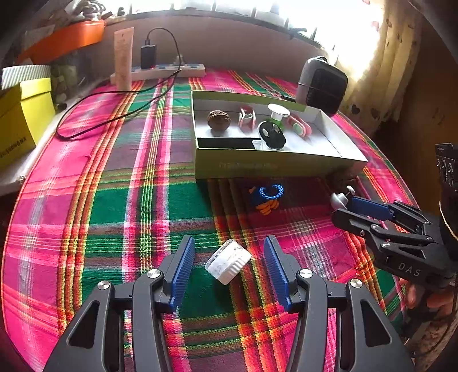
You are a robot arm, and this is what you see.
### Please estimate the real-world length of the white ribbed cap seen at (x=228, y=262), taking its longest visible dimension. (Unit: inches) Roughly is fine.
1 inch.

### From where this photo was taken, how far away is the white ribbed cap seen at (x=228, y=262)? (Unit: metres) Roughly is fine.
0.10 metres.

